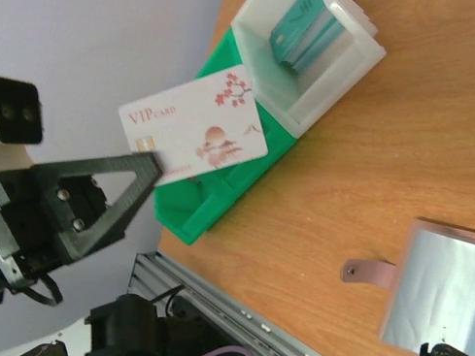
Prompt: Wider than 100 mm? I mean the card near 201,124. Answer yes or no.
Response: No

Prompt: So how far away from us is the card near 201,124 in this picture?
Response: 232 mm or so.

Prompt: Please, the length of the card near 201,124?
Response: 83 mm end to end.

